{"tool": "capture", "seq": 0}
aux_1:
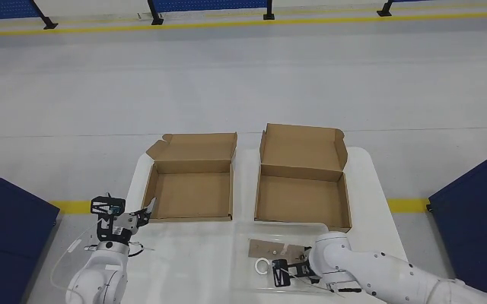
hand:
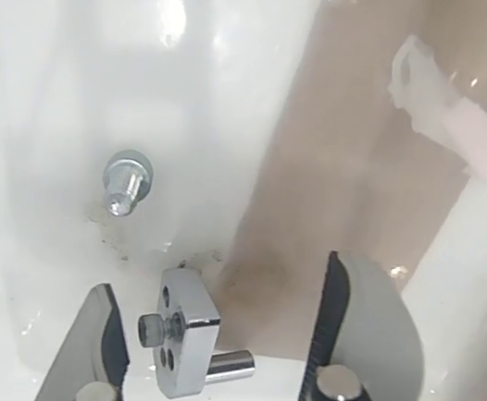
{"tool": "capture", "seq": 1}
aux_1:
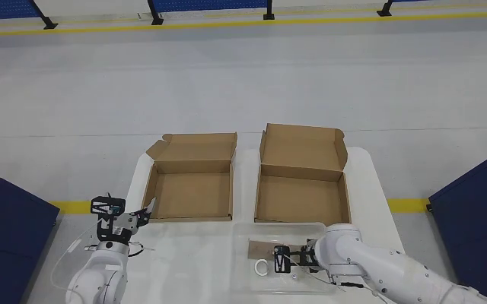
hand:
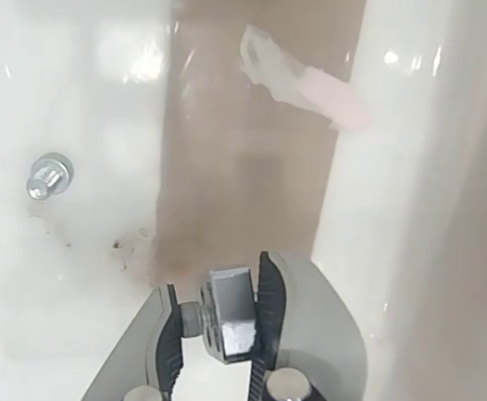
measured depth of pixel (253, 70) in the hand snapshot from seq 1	155 millimetres.
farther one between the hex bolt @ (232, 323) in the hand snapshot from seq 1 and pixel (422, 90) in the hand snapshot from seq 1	Pixel (422, 90) in the hand snapshot from seq 1.
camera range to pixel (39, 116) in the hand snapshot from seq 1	146 millimetres.
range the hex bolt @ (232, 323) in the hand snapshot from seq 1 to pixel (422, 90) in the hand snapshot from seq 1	108 millimetres.
